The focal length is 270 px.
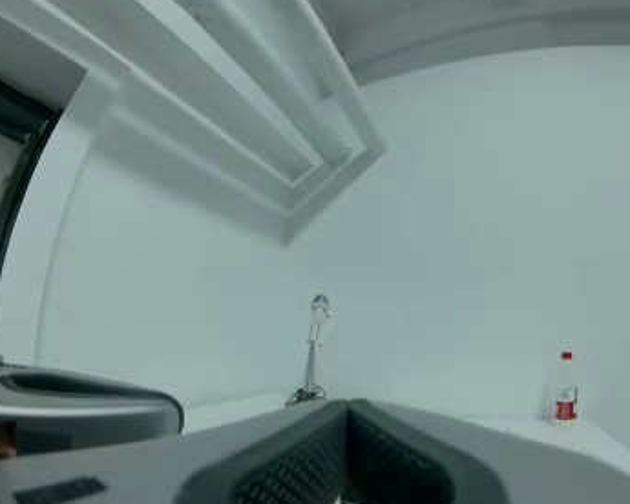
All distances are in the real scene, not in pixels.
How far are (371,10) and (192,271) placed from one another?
2205mm

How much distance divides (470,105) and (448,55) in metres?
0.630

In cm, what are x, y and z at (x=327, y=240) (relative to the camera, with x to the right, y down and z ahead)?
(5.9, -5.6, 127.5)

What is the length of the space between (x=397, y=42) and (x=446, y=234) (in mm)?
1548

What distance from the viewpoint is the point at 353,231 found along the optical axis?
1.213 m

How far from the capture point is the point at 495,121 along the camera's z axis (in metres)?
0.995

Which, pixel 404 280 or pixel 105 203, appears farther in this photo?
pixel 404 280

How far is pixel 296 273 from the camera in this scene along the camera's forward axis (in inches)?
51.85

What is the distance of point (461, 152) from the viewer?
1044 millimetres

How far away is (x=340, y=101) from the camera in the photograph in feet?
3.272

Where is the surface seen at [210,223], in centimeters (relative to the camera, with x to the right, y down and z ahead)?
(-40.6, -11.1, 105.2)

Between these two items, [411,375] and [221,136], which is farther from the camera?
[221,136]

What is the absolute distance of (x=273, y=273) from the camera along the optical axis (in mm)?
1302

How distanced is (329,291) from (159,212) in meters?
0.732

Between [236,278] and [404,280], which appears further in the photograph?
[236,278]

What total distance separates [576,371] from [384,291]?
750 mm

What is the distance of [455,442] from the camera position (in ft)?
0.218

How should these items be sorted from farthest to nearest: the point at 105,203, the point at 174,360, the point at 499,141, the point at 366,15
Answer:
1. the point at 366,15
2. the point at 499,141
3. the point at 174,360
4. the point at 105,203

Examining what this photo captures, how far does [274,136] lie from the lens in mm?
1252

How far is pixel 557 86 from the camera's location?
0.872m

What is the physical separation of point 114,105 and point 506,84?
159.8 cm

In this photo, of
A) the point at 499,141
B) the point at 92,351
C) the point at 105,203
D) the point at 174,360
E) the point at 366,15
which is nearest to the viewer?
the point at 92,351

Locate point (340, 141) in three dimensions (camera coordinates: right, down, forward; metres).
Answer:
(0.114, -0.522, 1.250)
